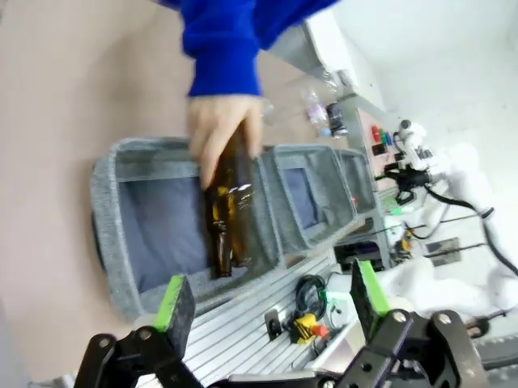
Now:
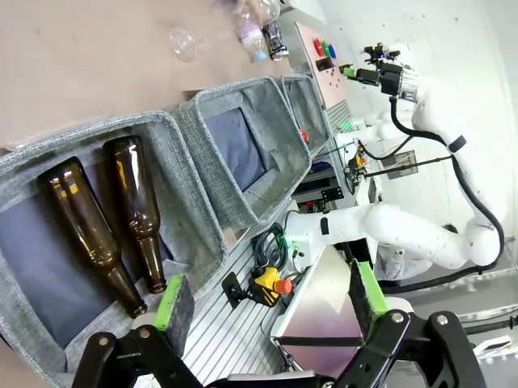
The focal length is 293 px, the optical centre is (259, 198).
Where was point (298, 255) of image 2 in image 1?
[335, 311]
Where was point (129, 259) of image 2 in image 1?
[207, 249]
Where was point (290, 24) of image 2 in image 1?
[353, 110]
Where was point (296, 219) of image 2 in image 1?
[338, 279]
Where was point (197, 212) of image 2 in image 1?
[264, 227]
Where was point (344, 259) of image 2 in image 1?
hidden
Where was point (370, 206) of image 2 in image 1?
[405, 271]
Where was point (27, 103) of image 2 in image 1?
[158, 119]
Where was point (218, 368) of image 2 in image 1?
out of view
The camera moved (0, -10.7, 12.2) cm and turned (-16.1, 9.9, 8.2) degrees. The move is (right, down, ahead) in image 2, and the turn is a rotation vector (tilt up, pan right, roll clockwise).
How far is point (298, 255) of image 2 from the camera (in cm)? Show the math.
In image 1: (335, 311)
Lens distortion: too large to triangulate
Depth by eye ≈ 98.6 cm
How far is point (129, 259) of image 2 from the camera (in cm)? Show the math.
In image 1: (207, 249)
Lens distortion: too large to triangulate
Depth by eye ≈ 34.2 cm
